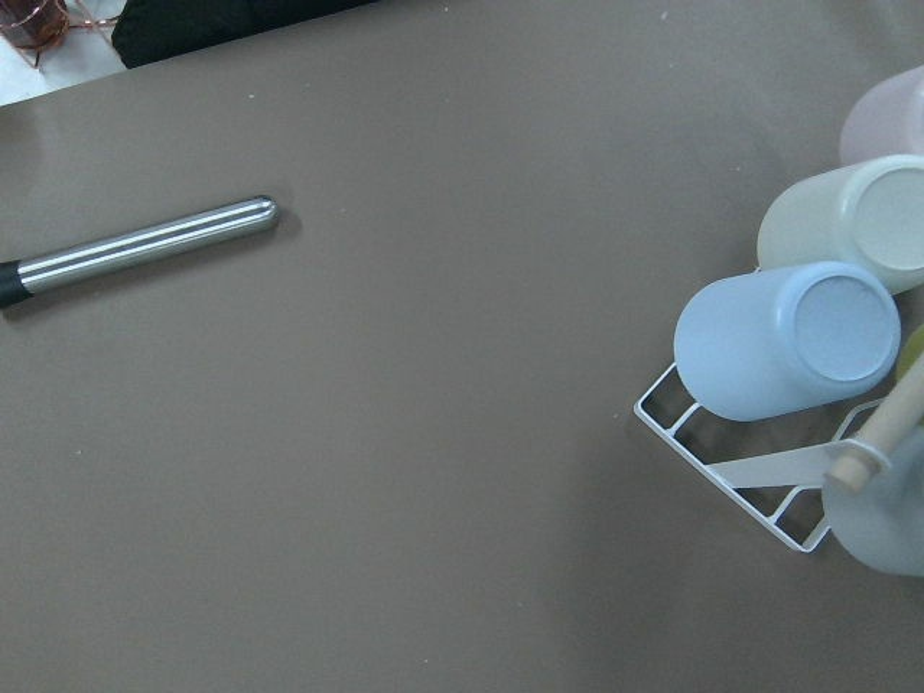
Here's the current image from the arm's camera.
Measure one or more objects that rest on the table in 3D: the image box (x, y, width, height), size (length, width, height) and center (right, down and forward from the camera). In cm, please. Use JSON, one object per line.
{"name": "silver metal tube", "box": [17, 196, 262, 99], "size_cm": [17.6, 2.5, 2.0], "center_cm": [-21.0, -6.7, 45.2]}

